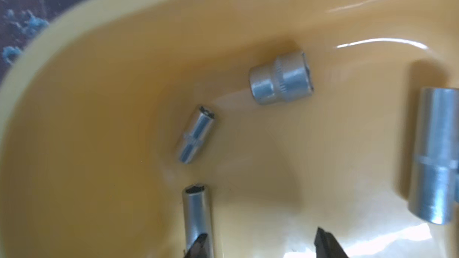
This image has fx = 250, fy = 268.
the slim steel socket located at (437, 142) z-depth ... 0.093 meters
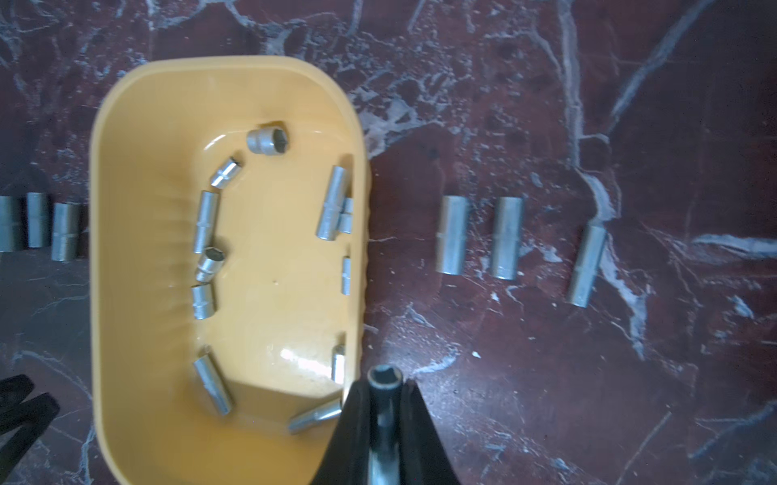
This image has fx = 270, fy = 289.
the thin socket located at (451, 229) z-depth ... 0.172 meters
